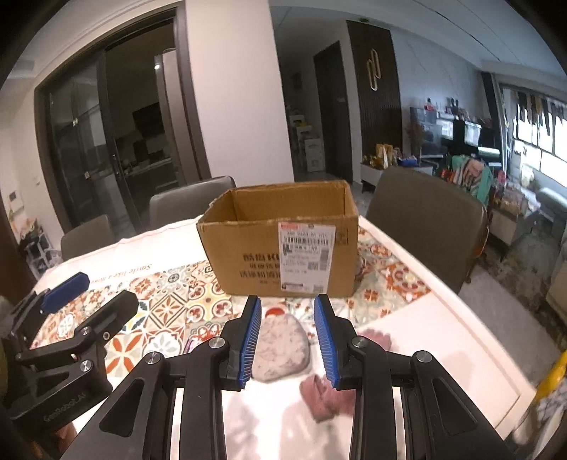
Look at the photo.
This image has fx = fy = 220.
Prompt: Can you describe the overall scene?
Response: A room with a table in the foreground, holding a brown container, a patterned cloth and some soft pinkish items. Dark chairs stand around the table, and black gripper parts with blue tips reach in from the bottom and left. Behind are a dark-framed glass door, white walls and a cluttered area near a window.

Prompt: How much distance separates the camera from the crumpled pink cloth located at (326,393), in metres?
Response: The depth is 0.185 metres.

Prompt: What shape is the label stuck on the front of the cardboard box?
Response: The label is rectangular.

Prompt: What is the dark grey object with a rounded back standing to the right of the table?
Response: A chair

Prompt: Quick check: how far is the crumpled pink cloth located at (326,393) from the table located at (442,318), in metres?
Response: approx 0.226 metres

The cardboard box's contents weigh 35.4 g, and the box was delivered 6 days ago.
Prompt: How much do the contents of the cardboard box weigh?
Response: 35.4 g

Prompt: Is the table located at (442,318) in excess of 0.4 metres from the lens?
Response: no

